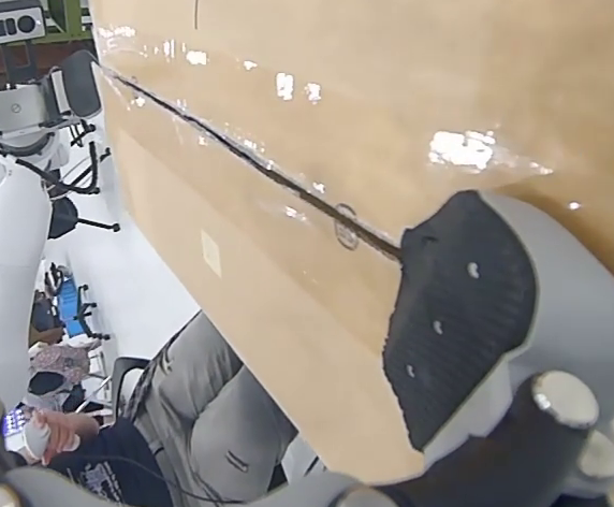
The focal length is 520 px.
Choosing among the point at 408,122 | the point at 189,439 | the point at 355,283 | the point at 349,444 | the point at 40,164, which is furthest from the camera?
the point at 189,439

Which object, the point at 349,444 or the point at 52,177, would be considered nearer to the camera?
the point at 349,444

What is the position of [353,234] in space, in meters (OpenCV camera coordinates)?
(0.012, -0.005, 0.152)

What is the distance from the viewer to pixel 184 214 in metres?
0.255

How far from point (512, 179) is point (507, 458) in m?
0.052

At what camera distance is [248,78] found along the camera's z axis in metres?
0.170

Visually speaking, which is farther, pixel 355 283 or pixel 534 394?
pixel 355 283

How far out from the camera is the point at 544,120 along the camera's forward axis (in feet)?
0.313

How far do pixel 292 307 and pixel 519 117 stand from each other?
0.118 metres

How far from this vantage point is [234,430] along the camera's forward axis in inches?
40.04

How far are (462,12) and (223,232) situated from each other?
0.144m

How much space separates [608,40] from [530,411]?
0.056 meters

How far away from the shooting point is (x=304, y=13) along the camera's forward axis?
0.137 m

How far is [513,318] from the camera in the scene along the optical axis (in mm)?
82

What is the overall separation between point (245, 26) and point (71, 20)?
1.701 meters

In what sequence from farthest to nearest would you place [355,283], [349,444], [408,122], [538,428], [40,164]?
[40,164] > [349,444] > [355,283] > [408,122] > [538,428]

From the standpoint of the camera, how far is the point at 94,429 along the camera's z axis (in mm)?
1074

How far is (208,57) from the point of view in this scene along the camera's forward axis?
7.35 inches

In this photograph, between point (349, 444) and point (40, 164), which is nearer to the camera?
point (349, 444)

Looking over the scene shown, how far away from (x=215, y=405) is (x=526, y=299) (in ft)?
3.424

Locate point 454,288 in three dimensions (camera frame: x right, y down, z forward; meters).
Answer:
(0.024, 0.006, 0.093)

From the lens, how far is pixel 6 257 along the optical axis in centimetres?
56.3

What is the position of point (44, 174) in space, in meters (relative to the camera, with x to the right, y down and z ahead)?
(-0.298, -0.084, 0.532)
